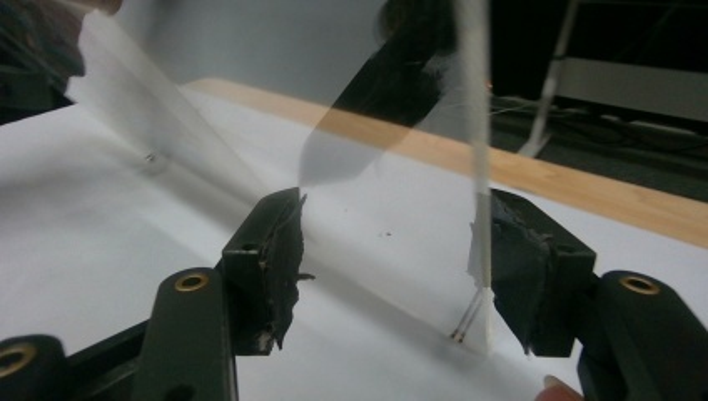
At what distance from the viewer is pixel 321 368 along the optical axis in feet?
0.577

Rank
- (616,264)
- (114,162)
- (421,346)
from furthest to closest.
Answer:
(114,162) → (616,264) → (421,346)

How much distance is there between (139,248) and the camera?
255 mm

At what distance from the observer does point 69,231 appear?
27.5 centimetres

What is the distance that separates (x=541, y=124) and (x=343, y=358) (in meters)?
1.608

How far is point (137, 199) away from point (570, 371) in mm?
326

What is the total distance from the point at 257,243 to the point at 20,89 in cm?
25.7

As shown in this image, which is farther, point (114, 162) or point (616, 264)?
point (114, 162)

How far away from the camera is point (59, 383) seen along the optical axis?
5.6 centimetres

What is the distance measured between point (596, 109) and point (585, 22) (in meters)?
0.545

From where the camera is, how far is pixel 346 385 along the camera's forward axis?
169mm

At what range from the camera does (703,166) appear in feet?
4.710

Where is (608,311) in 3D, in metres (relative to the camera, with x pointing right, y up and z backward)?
(0.044, -0.019, -0.062)

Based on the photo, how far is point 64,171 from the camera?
0.347 m

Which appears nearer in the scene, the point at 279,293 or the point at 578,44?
the point at 279,293

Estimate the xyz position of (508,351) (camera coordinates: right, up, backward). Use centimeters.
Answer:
(7.8, -7.6, -18.1)

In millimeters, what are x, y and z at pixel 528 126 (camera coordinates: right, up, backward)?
(873, 373, -1791)

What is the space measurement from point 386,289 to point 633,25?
166.7 centimetres

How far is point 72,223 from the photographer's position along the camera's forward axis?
11.12 inches

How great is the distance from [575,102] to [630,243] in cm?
186.3

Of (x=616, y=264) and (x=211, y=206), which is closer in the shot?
(x=616, y=264)

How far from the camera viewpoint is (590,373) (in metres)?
0.066

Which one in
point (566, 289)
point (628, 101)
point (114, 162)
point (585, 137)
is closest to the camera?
point (566, 289)
